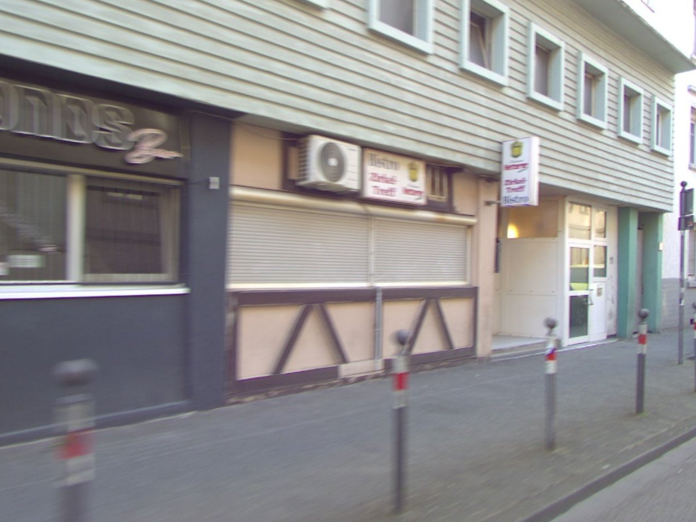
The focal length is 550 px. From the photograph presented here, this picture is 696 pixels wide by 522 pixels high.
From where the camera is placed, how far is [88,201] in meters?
4.75

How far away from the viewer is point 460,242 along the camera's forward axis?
8.67 meters

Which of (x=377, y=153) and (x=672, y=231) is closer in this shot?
(x=377, y=153)

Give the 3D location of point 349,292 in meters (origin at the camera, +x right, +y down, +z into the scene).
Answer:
(0.02, 0.38, 6.84)

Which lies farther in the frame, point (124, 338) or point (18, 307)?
point (124, 338)

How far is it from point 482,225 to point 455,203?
72 cm

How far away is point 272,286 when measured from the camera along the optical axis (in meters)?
6.20

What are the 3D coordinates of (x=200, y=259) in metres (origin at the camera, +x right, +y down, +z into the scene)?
(-1.46, -0.02, 5.34)

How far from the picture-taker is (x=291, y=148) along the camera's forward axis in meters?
6.17

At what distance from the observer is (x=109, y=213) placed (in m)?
4.76

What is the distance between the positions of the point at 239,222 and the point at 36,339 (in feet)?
7.53

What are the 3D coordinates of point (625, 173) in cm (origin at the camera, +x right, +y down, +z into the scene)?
(590, -179, 1210)

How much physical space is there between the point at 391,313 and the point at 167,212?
133 inches

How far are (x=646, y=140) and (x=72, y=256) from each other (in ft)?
41.0

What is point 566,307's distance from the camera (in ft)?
37.2

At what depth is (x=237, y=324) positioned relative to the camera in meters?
5.69

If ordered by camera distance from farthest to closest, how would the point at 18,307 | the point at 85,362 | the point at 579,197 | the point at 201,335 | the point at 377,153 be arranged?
1. the point at 579,197
2. the point at 377,153
3. the point at 201,335
4. the point at 85,362
5. the point at 18,307

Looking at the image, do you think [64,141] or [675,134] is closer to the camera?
[64,141]

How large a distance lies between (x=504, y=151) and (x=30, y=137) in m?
6.69

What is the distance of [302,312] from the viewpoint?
6.30 m

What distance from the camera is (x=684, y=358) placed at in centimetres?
967

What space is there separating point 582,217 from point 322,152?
7.71 m

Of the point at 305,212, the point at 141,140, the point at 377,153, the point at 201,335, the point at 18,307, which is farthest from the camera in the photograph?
the point at 377,153
